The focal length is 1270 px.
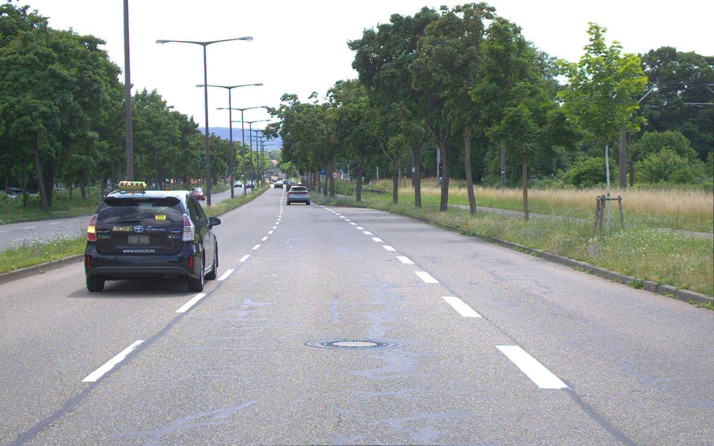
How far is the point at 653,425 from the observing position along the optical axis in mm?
8743

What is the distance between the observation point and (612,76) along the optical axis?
31003mm

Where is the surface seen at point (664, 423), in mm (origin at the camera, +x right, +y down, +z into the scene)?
(2149, 1414, 8844)

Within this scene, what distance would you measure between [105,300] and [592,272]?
1060cm

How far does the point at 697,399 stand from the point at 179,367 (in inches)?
174

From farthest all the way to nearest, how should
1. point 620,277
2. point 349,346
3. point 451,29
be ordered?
1. point 451,29
2. point 620,277
3. point 349,346

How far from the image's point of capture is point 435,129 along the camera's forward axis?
75.0 metres

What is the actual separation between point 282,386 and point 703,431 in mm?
3347

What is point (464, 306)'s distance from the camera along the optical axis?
57.5 feet

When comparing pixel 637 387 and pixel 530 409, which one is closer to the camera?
pixel 530 409

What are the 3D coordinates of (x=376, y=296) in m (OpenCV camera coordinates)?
(0.31, 1.14, 18.63)

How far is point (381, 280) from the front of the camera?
72.2 ft

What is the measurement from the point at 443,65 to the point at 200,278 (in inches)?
1386

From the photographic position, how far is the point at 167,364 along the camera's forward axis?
37.6 feet

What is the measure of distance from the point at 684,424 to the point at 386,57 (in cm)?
6050

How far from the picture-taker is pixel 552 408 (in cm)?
935

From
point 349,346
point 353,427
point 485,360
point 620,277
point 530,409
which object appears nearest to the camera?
point 353,427

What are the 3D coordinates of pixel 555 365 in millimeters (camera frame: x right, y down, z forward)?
(1842, 1342, 11710)

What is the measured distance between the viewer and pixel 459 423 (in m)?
8.65

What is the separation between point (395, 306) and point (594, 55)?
16.3 metres

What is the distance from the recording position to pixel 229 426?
8473 mm

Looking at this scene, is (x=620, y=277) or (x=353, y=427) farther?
(x=620, y=277)

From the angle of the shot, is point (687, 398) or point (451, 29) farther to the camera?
point (451, 29)
